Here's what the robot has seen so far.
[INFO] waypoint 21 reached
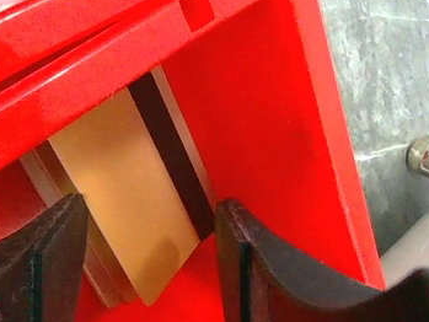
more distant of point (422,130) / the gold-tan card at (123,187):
point (422,130)
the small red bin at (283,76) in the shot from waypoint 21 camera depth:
12.9 cm
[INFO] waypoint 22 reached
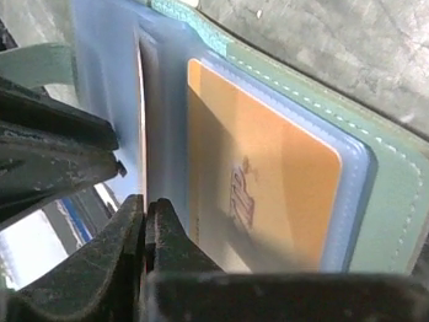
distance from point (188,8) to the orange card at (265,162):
5.0 cm
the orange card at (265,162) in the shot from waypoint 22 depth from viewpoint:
12.0 cm
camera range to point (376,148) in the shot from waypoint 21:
28.7 cm
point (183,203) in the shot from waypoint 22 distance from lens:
16.4 cm
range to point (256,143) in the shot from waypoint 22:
12.0 cm
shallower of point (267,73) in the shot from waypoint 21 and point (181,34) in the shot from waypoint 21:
point (181,34) in the shot from waypoint 21
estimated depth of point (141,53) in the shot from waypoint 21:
9.1 cm
